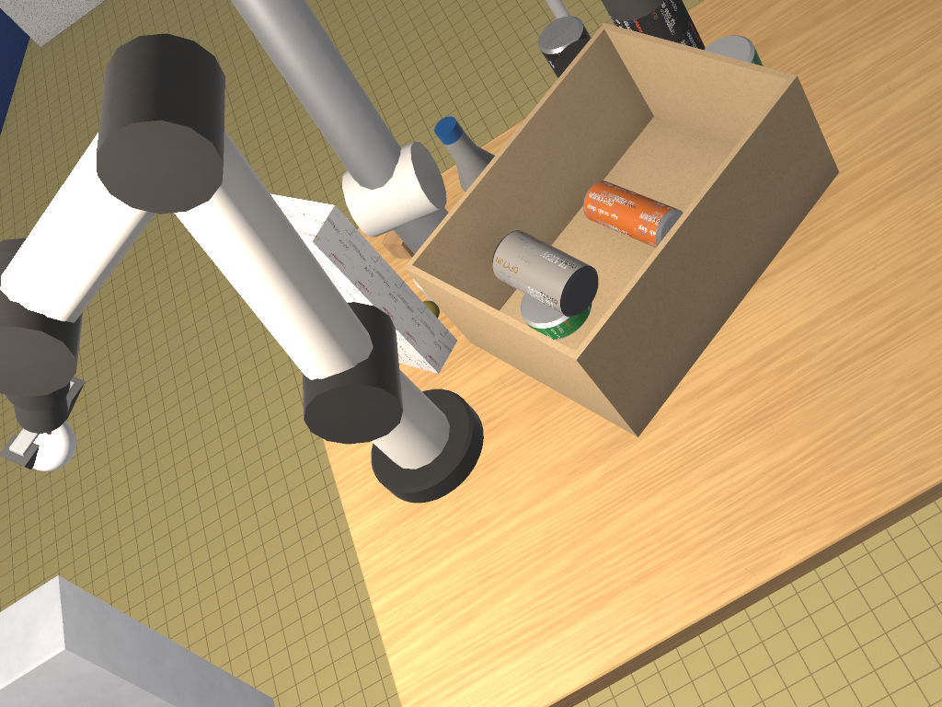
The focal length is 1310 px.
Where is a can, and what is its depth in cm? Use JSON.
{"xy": [545, 273], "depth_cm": 154.0}
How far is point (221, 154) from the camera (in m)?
1.141
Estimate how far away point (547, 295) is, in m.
1.541
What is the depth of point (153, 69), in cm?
114.1
